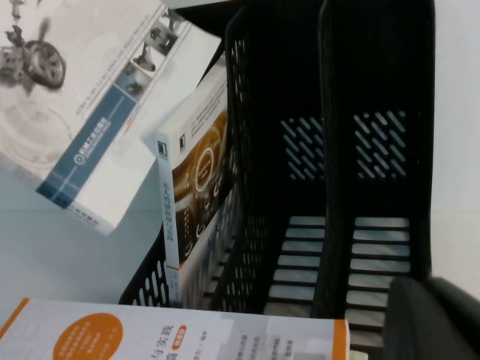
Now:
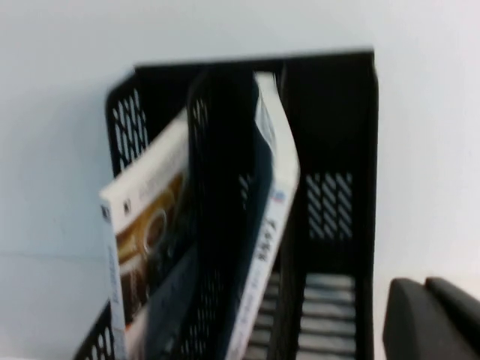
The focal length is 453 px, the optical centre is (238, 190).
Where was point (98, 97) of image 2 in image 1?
hidden
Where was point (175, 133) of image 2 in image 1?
[217, 70]
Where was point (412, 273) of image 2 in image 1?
[469, 213]
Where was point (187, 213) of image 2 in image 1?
[232, 154]
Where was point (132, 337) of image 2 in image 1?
[184, 275]
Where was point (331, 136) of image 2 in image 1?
[383, 67]
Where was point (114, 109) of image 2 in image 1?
hidden
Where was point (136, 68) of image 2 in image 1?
[175, 7]
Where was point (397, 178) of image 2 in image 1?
[454, 111]
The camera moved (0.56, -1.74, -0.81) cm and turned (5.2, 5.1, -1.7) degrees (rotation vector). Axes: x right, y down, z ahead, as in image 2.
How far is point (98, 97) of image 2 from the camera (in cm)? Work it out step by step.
In image 1: hidden, so can't triangulate
Estimated depth ≈ 53.2 cm
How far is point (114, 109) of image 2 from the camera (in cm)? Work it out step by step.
In image 1: hidden, so can't triangulate
Estimated depth ≈ 46.2 cm
